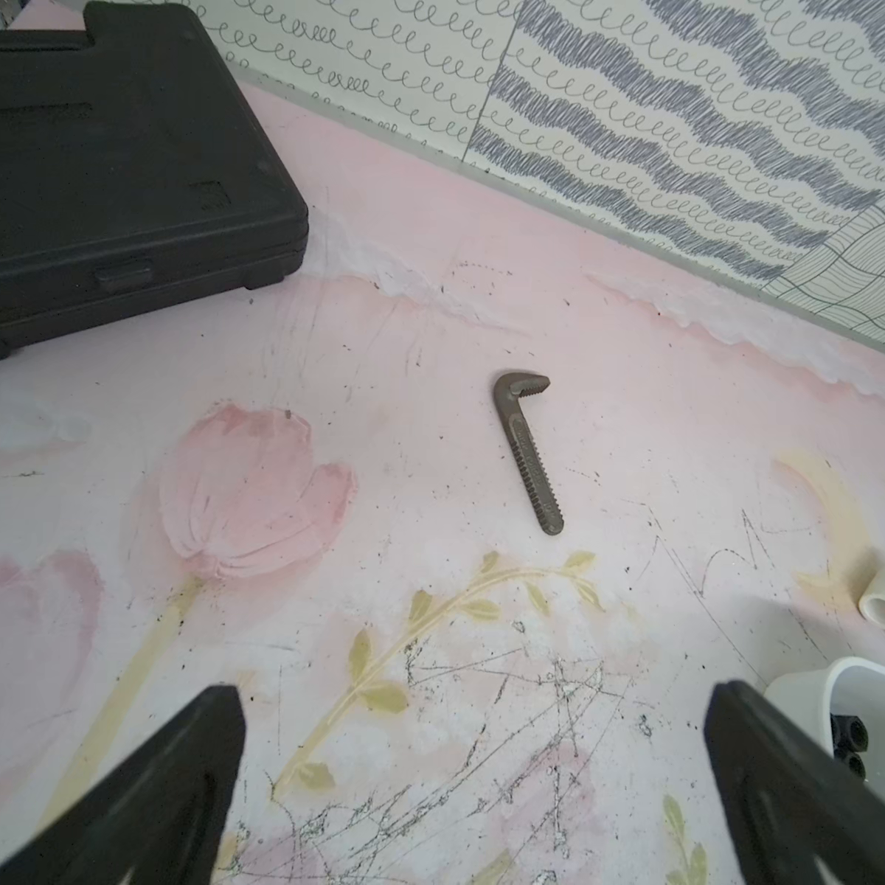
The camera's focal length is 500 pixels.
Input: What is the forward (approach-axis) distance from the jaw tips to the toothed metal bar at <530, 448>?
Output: around 30.8 cm
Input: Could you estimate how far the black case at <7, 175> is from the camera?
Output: around 28.8 cm
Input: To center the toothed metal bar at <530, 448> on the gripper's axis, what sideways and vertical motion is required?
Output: 4.5 cm to the right and 11.2 cm down
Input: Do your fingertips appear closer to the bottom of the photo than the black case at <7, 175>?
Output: yes
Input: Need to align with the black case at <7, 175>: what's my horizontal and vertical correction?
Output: 27.4 cm to the left and 8.3 cm up
